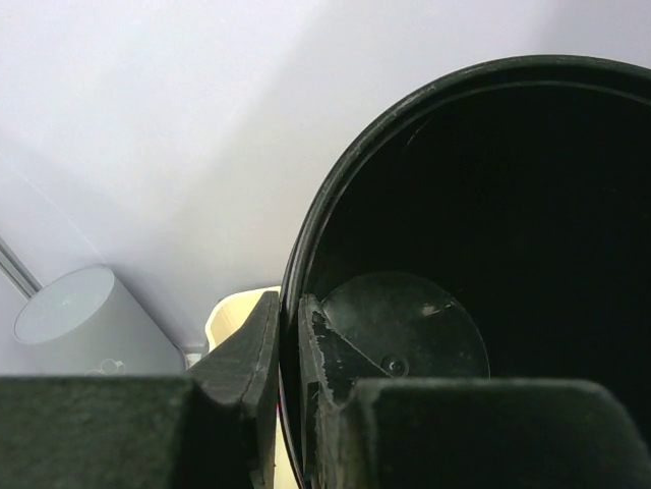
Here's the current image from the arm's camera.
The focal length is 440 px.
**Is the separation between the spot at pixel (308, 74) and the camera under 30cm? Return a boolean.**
False

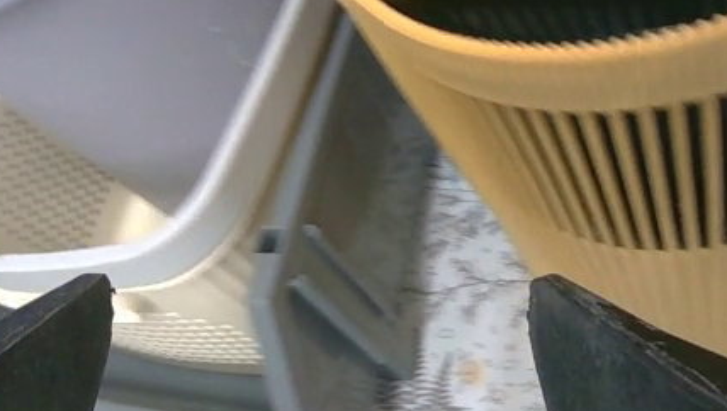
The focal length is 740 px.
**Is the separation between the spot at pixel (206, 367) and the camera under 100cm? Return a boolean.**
True

